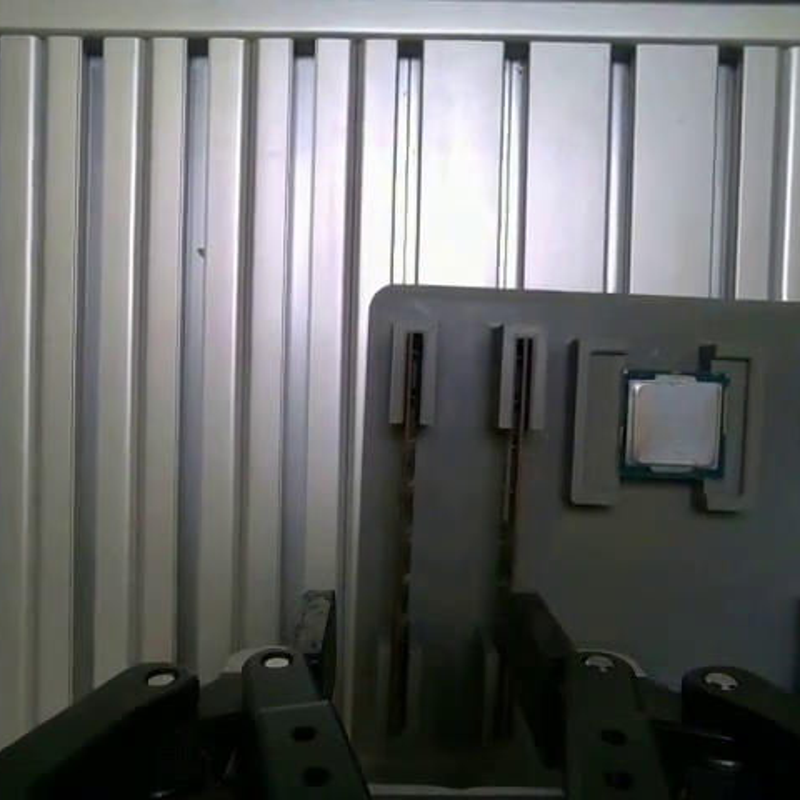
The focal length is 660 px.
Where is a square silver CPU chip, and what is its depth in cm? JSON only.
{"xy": [672, 425], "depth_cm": 22.4}
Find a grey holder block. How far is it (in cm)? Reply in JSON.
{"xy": [599, 359], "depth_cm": 22.7}
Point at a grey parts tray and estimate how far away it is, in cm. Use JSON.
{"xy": [680, 575], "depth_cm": 23.7}
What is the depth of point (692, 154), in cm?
23.9
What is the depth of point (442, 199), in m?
0.242
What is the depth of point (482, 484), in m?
0.238
